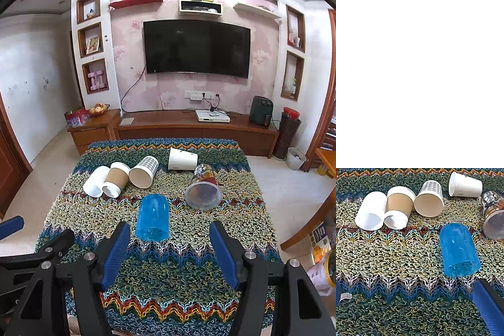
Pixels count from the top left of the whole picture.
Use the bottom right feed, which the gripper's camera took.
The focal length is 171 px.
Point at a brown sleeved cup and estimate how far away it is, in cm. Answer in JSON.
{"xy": [398, 208], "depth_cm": 38.4}
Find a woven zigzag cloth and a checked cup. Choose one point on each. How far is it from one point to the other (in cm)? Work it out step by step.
Woven zigzag cloth: at (393, 250), depth ~ 37.5 cm
Checked cup: at (429, 198), depth ~ 39.1 cm
Difference across the image ~ 14.4 cm
Depth difference = 39.1 - 37.5 = 1.6 cm
Distance = sqrt(difference across the image**2 + depth difference**2) = sqrt(14.4**2 + 1.6**2) = 14.5 cm
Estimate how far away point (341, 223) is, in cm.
42.6
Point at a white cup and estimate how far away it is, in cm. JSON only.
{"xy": [371, 211], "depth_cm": 38.2}
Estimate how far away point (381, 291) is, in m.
0.320
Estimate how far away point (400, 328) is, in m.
0.275
